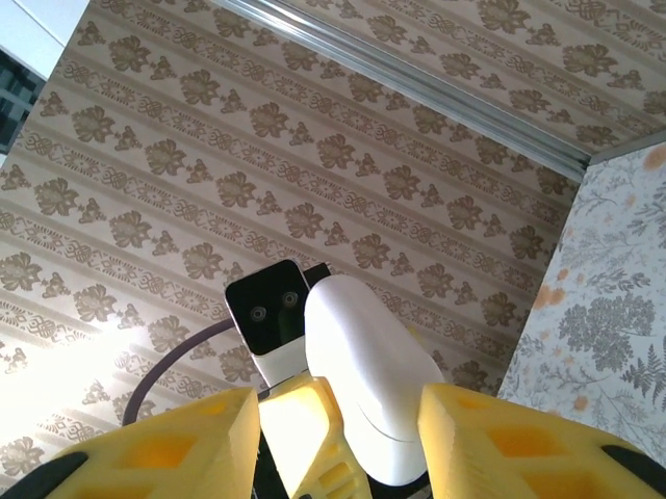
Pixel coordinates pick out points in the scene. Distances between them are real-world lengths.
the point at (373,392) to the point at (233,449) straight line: 0.037 metres
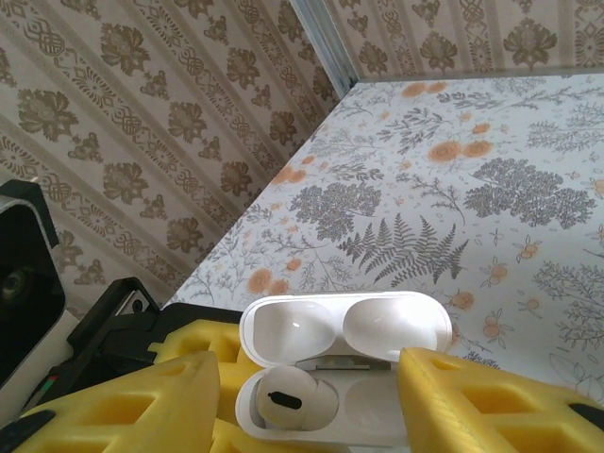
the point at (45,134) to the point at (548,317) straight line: 0.623 metres
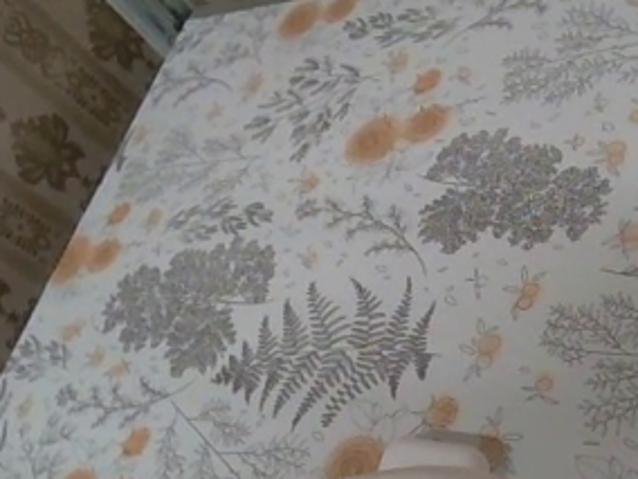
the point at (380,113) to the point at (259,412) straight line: 0.224 metres
